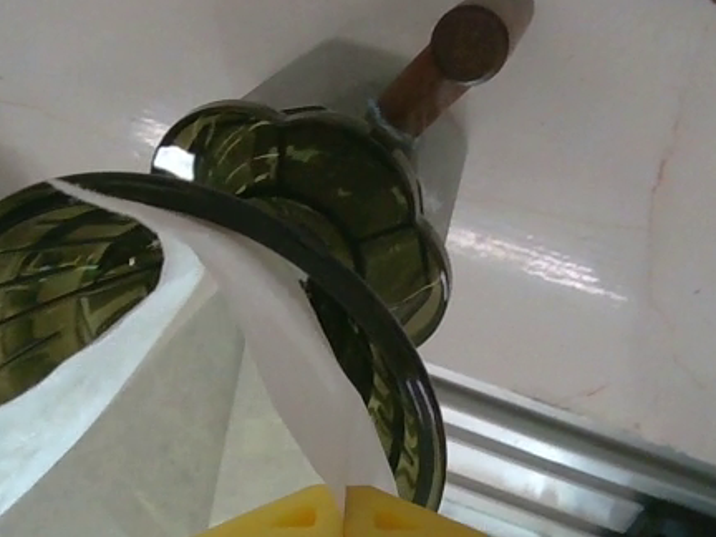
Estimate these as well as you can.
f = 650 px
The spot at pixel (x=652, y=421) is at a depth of 30.5 cm.
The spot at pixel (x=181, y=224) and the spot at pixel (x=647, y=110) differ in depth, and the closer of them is the spot at pixel (x=181, y=224).
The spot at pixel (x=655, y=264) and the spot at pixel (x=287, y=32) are 17.6 cm apart.
